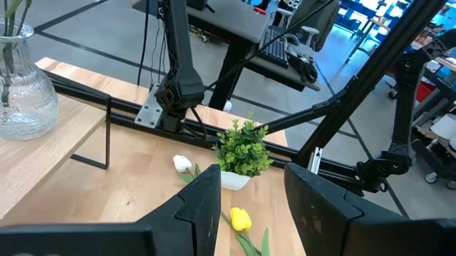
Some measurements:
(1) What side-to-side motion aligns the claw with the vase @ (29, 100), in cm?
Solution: left 24.5
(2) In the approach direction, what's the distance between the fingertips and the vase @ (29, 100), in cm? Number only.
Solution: 16.5
